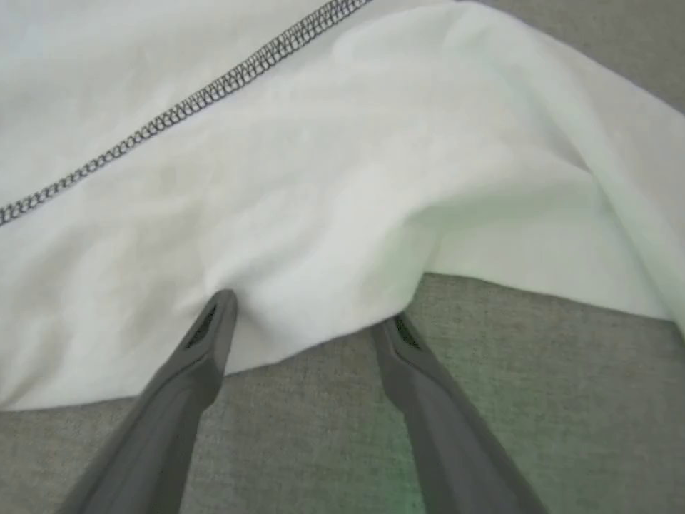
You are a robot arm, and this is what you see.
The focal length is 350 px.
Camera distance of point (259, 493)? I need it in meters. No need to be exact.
0.09
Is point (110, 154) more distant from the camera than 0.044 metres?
yep
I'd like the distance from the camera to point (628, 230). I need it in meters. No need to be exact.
0.12
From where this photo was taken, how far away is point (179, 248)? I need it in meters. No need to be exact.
0.10
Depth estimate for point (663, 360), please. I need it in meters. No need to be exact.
0.11
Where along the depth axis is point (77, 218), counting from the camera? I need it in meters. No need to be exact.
0.10
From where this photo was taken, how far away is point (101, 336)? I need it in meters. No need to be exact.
0.09
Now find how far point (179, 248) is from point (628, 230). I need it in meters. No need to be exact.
0.14
